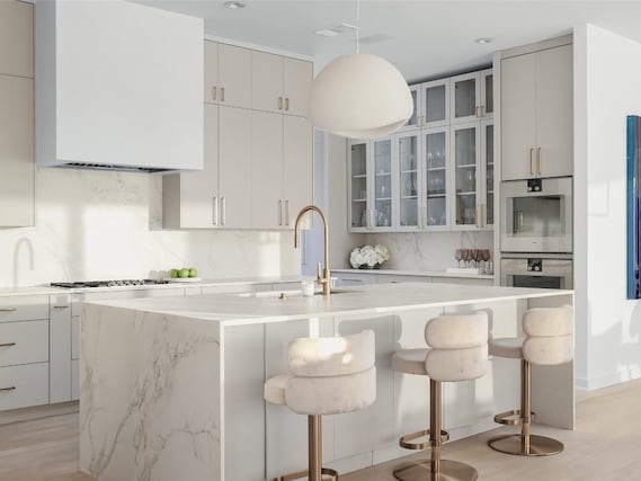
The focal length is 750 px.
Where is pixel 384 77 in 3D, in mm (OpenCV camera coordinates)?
(304, -772, 3544)

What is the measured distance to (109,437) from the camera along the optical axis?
11.3 ft

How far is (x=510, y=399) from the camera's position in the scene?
451 cm

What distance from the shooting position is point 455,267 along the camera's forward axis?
743 cm

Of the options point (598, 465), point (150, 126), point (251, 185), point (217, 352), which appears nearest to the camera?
point (217, 352)

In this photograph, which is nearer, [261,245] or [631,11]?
[631,11]

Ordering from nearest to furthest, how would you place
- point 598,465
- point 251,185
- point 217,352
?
point 217,352
point 598,465
point 251,185

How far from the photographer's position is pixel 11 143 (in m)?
5.01

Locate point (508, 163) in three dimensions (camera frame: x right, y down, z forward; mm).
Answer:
(1572, -640, 6251)

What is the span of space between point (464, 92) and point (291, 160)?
5.86 feet

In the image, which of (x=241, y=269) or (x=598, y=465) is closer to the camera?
(x=598, y=465)

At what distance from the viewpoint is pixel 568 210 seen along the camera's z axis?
18.9ft

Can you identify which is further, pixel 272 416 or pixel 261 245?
pixel 261 245

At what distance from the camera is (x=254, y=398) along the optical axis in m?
3.15

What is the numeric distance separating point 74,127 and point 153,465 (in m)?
2.60

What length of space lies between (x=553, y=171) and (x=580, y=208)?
16.3 inches

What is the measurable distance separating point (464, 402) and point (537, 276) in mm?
2104

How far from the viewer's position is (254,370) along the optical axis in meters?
3.15

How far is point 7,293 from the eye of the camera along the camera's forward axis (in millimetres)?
4683

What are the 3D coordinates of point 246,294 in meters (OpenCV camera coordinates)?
(-0.39, 0.28, 3.96)

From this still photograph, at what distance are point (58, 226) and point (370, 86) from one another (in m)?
2.93

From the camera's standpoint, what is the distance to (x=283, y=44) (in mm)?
6198

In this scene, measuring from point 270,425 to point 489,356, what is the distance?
1585 mm
